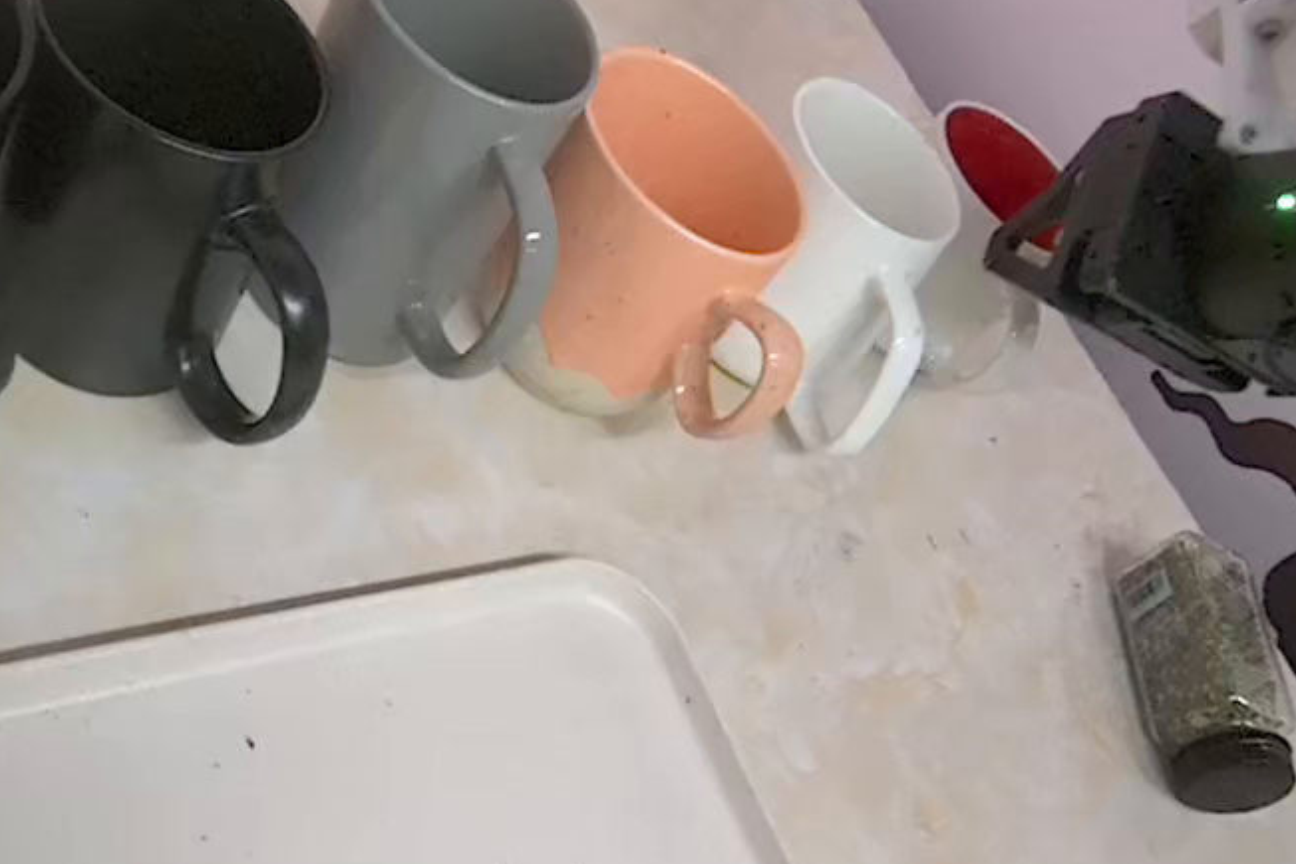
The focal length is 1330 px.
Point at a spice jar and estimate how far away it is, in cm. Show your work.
Position in the image: (1203, 680)
Endpoints: (1172, 539), (1241, 813)
Size in the image = sqrt((1241 - 1172)^2 + (813 - 539)^2) = 283 px
Physical size: about 11.3 cm
Depth = focal length * physical size / size in the image = 1330 * 11.3 / 283 = 53.1 cm
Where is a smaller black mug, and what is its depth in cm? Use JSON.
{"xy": [169, 144], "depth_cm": 32.9}
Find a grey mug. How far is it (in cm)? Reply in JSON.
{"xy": [448, 104], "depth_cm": 37.1}
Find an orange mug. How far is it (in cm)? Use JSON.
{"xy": [666, 253], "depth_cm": 42.2}
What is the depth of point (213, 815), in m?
0.353
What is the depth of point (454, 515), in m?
0.446
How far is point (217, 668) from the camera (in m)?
0.373
